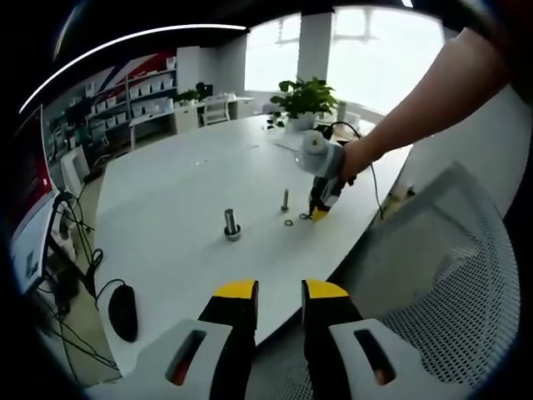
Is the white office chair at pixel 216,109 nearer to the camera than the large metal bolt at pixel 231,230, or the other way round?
large metal bolt
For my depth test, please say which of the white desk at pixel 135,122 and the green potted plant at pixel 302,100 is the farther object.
white desk
